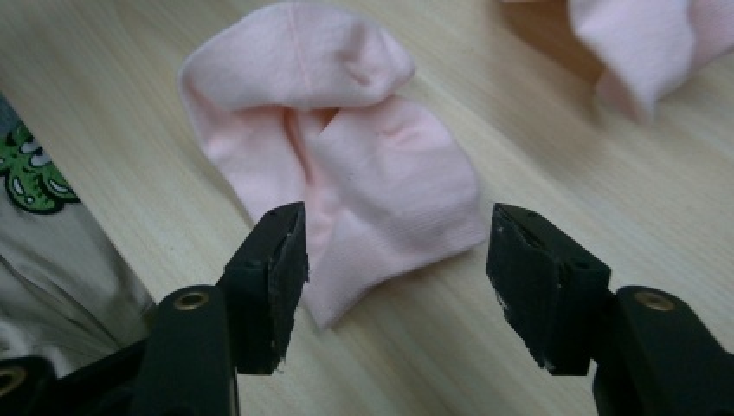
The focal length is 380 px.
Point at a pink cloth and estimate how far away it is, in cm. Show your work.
Pixel: (312, 137)
Opposite edges: (241, 199), (409, 103)
Span in pixels = sqrt((409 - 241)^2 + (199 - 103)^2) = 193 px
Physical span: about 7.5 cm
Distance = focal length * physical span / span in pixels = 380 * 7.5 / 193 = 14.8 cm
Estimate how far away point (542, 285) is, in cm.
7.0
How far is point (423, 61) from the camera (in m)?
0.164
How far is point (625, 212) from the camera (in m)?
0.137
